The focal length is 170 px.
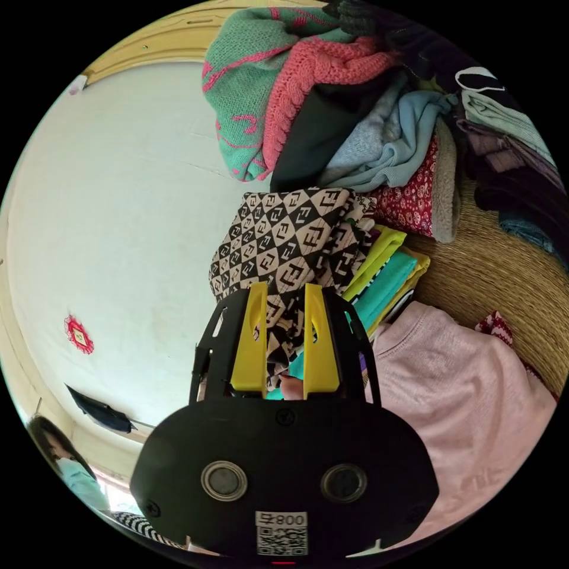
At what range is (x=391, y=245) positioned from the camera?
17.1 centimetres

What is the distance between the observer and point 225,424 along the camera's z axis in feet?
0.135
